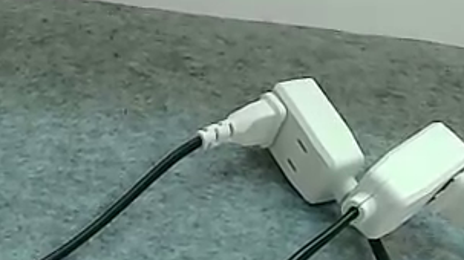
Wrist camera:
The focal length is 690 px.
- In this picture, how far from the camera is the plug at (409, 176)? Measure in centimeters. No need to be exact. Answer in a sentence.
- The distance between the camera and the plug at (409, 176) comes out to 25 cm.
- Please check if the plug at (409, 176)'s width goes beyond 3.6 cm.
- No.
